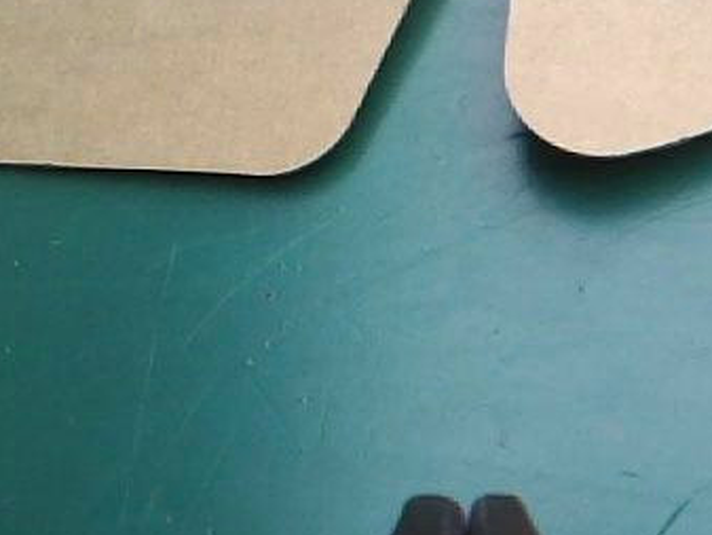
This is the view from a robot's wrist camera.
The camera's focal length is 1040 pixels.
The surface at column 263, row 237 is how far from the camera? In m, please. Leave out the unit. 0.233
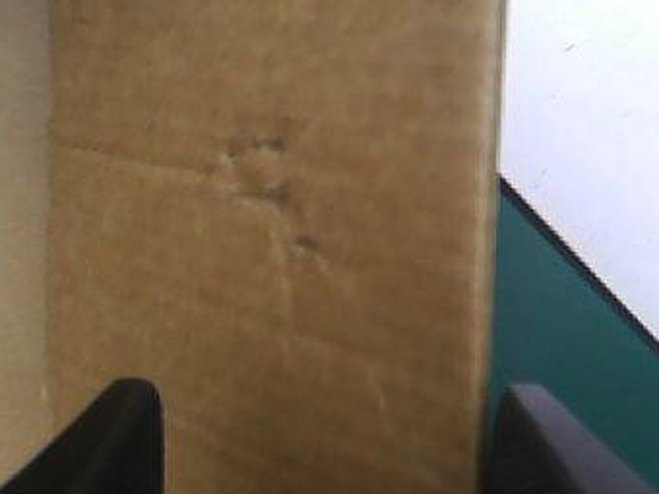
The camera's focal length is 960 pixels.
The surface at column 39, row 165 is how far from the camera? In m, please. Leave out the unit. 0.223
